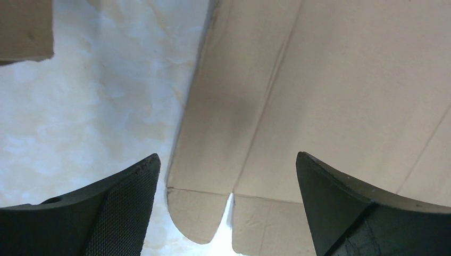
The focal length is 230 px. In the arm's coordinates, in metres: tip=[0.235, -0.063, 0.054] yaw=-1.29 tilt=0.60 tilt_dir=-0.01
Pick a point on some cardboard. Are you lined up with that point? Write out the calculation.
Cardboard: pixel (323, 77)
Going straight down, the gripper lands at: (219, 136)
Error right in the image ≈ 0.087 m
Error up in the image ≈ 0.047 m
Image right, in the arm's axes = (cos(yaw), sin(yaw)) = (cos(-1.29), sin(-1.29)) = (0.277, -0.961)
Image up, in the arm's axes = (-sin(yaw), cos(yaw)) = (0.961, 0.277)
Move = error right * image right + error up * image up = 0.087 * (0.277, -0.961) + 0.047 * (0.961, 0.277) = (0.069, -0.071) m
Goal = tip + move = (0.235, -0.063) + (0.069, -0.071) = (0.304, -0.134) m
Length of the move = sqrt(0.069^2 + (-0.071)^2) = 0.099 m
Lined up (within 0.02 m)? 0.099 >= 0.02, so no
